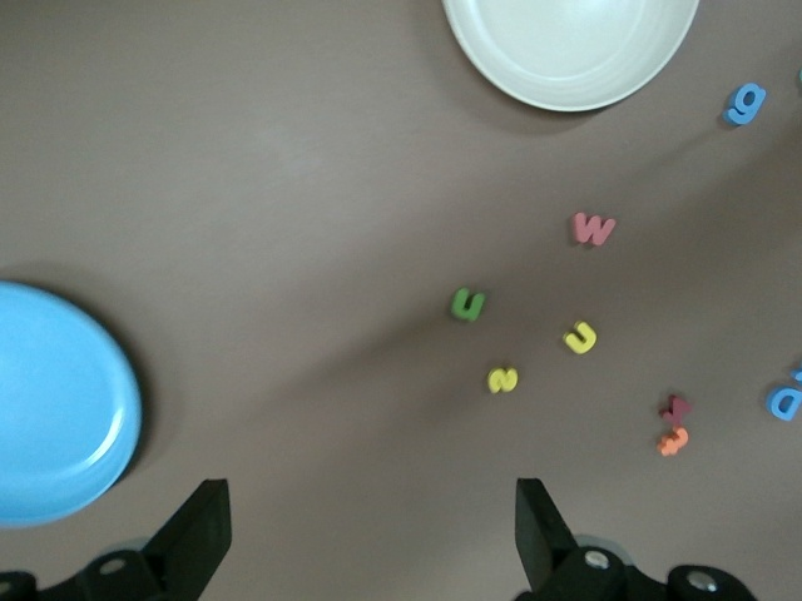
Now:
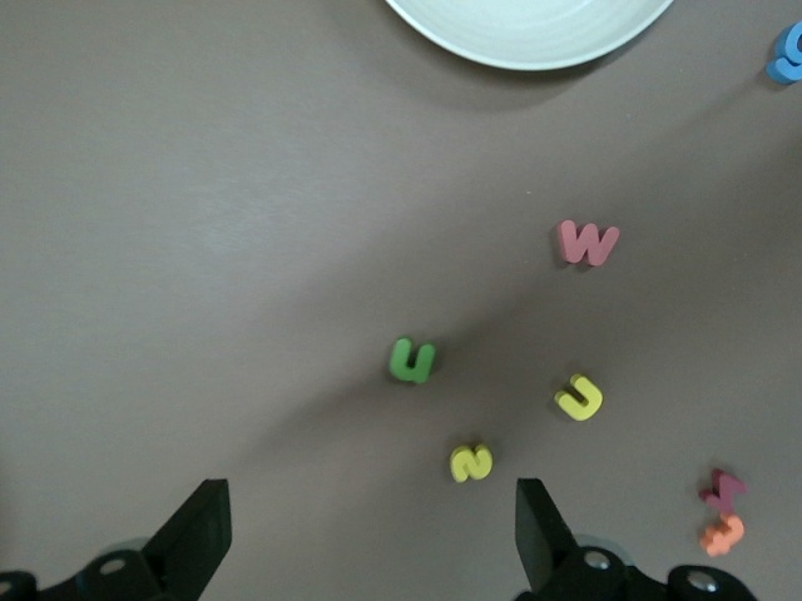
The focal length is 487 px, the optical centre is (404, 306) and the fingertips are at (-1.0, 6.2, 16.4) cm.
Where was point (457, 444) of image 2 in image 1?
[494, 365]
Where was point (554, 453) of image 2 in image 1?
[560, 377]
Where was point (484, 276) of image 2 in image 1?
[520, 248]
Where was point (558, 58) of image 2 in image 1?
[579, 104]
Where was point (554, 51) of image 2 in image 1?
[577, 98]
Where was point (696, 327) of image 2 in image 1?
[664, 292]
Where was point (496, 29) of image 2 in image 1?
[538, 80]
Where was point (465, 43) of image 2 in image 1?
[517, 87]
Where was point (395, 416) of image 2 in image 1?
[452, 343]
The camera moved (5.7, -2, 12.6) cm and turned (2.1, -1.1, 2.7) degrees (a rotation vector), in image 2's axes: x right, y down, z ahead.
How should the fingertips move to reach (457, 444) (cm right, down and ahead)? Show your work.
Same point in image 1: (494, 365)
Lens distortion: small
Without the rotation = (494, 365) rotated by (-2.1, 1.1, -2.7) degrees = (507, 379)
Shift in y = 379 - 444 = -65 px
Pixels from centre = 379 - 306 = 73 px
Depth = (focal length * move down - pixels from centre * move ahead) / shift = (487 * (-2) - 73 * 12.6) / (-65) = (-974 - 919.8) / (-65) = -1893.8 / (-65) = 29.1 cm
Right of the camera = (x - centre x) * depth / focal length = (457 - 404) * 29.1 / 487 = 3.2 cm
Down from the camera = (y - centre y) * depth / focal length = (444 - 306) * 29.1 / 487 = 8.2 cm
Offset = (right, down, depth) - fingertips = (3.2, 8.2, 29.1) - (-1.0, 6.2, 16.4) = (4.2, 2.0, 12.7) cm
If I closed now, would that point be between the fingertips? no
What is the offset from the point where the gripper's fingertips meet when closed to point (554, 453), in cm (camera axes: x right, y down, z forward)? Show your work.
Same point in image 1: (560, 377)
Lens distortion: small
Without the rotation = (560, 377) rotated by (-2.1, 1.1, -2.7) degrees = (575, 388)
Shift in y = 388 - 453 = -65 px
Pixels from centre = 388 - 306 = 82 px
Depth = (focal length * move down - pixels from centre * move ahead) / shift = (487 * (-2) - 82 * 12.6) / (-65) = (-974 - 1033.2) / (-65) = -2007.2 / (-65) = 30.9 cm
Right of the camera = (x - centre x) * depth / focal length = (554 - 404) * 30.9 / 487 = 9.5 cm
Down from the camera = (y - centre y) * depth / focal length = (453 - 306) * 30.9 / 487 = 9.3 cm
Offset = (right, down, depth) - fingertips = (9.5, 9.3, 30.9) - (-1.0, 6.2, 16.4) = (10.5, 3.1, 14.5) cm
If I closed now, would that point be between the fingertips? no
